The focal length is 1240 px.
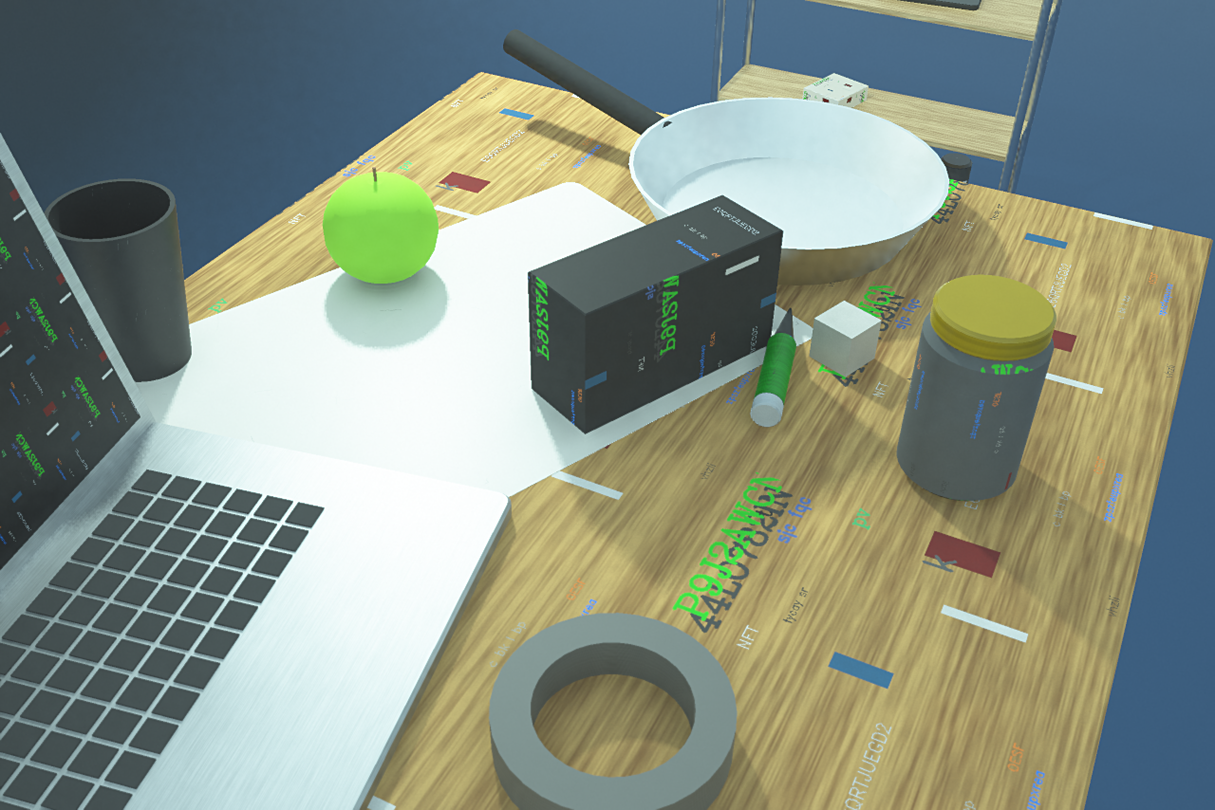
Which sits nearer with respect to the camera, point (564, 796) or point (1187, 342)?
point (564, 796)

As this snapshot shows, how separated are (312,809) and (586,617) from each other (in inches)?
6.11

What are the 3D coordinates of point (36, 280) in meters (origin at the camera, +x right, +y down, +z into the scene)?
(-0.305, -0.067, 0.661)

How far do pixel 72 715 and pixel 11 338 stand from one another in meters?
0.202

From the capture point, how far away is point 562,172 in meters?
1.020

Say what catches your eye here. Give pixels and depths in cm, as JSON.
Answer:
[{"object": "box", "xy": [651, 310], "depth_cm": 73.6}, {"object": "cube", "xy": [845, 338], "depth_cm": 79.2}]

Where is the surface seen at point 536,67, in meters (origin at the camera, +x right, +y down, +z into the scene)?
(-0.060, -0.285, 1.046)

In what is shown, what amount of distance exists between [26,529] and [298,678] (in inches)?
7.08

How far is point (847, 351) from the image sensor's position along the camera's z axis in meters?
0.796

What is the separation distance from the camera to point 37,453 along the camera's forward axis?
0.659 meters

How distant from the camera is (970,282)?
68.3 centimetres

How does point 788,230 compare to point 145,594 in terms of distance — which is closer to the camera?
point 145,594

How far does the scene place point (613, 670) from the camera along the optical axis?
0.612 meters

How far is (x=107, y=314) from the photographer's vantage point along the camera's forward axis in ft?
2.472

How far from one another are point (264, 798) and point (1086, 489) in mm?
483

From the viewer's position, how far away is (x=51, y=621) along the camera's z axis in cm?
62.0

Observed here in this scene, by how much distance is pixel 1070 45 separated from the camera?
9.400ft

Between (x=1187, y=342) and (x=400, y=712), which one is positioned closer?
(x=400, y=712)
